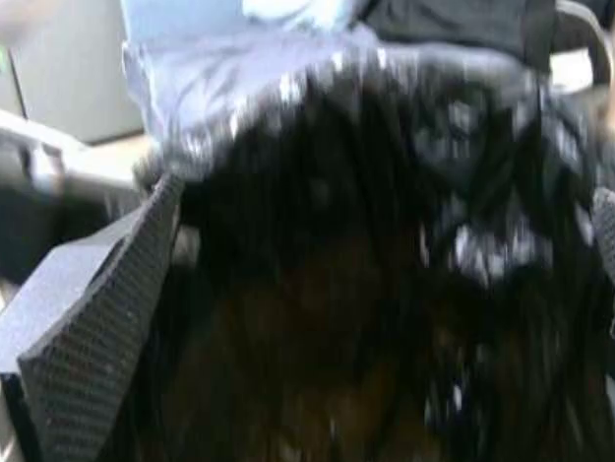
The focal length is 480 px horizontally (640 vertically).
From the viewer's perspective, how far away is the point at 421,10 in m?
0.937

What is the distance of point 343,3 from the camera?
1189 millimetres

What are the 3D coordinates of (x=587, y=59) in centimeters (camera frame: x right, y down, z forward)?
(46.9, -21.5, 76.3)

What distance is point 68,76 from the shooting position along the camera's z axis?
1.711m

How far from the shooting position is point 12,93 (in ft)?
5.490

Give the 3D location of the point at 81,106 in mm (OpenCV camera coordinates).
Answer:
(-779, -324, 1755)

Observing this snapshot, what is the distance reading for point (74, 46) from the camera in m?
1.689

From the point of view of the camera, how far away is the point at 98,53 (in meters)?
1.723

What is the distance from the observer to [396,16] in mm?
991

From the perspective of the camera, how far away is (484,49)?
78.5cm

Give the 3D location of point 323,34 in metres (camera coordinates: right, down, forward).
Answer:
(0.040, -0.348, 1.148)

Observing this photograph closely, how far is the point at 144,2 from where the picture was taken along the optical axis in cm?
164.8
